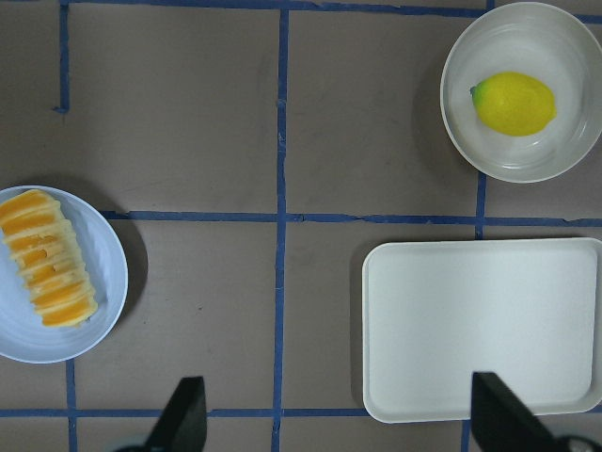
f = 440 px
depth at pixel [184, 394]: 0.133 meters.
pixel [349, 370] camera distance: 0.539 meters.
depth reading for pixel [122, 89]: 0.490 meters.
distance between pixel [122, 89] and pixel [105, 100]: 0.022 meters.
distance from pixel [397, 223] to pixel [349, 370]: 0.190 meters.
depth reading for pixel [397, 223]: 0.523 meters.
distance camera to pixel [210, 291]: 0.520 meters.
pixel [413, 419] observed depth: 0.541 meters.
